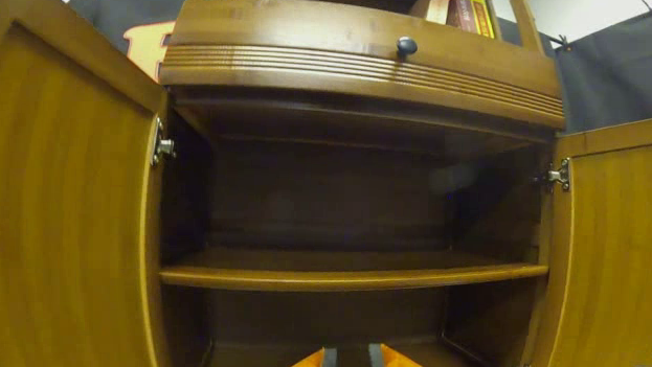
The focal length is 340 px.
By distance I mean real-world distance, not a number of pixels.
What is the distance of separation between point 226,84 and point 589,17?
1.455 meters

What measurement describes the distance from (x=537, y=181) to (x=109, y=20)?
1.307m

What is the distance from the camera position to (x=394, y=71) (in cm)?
38.2

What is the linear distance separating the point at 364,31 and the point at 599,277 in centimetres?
47.2

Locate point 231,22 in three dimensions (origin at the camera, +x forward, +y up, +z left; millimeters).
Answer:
(354, 223, 116)

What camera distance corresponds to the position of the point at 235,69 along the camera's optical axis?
349 mm

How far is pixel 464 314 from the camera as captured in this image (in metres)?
0.651

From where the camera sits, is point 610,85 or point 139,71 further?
point 610,85

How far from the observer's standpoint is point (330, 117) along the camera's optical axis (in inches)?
16.77

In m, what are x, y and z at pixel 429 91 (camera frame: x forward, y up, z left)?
(0.387, 0.131, -0.127)

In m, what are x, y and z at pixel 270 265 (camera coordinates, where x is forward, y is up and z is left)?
(0.455, -0.130, 0.079)

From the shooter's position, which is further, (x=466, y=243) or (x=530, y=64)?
(x=466, y=243)

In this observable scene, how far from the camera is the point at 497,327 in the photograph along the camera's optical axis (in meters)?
0.521

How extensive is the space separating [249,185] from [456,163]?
47.3 cm

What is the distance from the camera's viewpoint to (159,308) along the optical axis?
0.337m

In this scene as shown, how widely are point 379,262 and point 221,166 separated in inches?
15.43

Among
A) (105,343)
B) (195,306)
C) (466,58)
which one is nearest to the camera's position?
(105,343)

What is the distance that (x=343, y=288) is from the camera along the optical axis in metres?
0.362

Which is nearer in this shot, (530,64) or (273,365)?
(530,64)

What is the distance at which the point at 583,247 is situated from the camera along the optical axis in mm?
348

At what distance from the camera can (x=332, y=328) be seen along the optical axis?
71.2 cm

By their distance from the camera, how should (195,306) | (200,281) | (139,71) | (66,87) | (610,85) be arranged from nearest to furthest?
(66,87) → (139,71) → (200,281) → (195,306) → (610,85)

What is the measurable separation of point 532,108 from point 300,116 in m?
0.332
